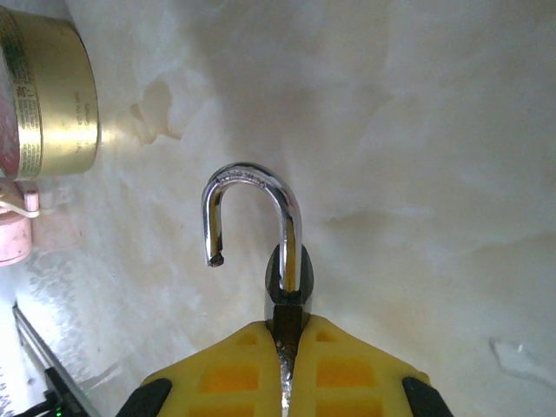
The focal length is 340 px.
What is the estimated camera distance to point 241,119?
120 mm

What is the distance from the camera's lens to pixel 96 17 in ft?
0.581

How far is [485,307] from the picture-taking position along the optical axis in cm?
7.8

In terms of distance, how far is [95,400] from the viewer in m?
0.338

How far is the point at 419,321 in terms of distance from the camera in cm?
9.0

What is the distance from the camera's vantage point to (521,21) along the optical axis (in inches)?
2.51

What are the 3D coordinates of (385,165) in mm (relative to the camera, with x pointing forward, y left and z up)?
(88, -27, 12)

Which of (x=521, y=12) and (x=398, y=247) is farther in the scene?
(x=398, y=247)

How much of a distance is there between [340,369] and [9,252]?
1.344 ft

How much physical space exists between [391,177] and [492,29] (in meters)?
0.037

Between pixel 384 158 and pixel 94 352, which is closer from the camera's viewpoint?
pixel 384 158

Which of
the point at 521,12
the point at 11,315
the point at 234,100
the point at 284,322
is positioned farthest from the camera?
the point at 11,315

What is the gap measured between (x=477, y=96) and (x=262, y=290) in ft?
0.306

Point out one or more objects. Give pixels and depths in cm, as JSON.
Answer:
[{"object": "round gold-sided disc", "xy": [48, 104], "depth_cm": 17.7}, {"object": "padlock", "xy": [293, 265], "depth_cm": 8.5}]

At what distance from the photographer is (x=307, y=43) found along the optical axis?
0.096m

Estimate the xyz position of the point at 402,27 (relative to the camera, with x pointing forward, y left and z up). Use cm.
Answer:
(7.8, -2.9, 4.3)

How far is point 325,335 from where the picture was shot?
0.081 metres
